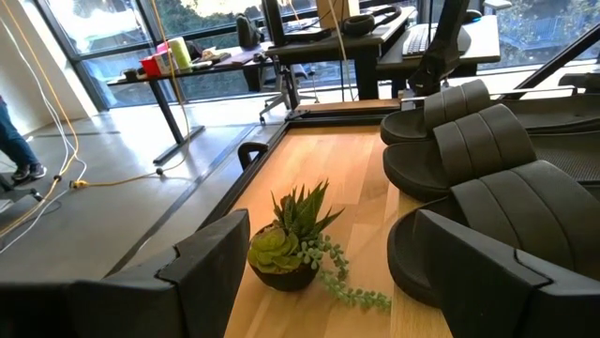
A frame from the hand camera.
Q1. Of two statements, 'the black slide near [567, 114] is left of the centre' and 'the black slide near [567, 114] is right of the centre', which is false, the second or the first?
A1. The first

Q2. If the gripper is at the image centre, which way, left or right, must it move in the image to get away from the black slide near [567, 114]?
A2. Left

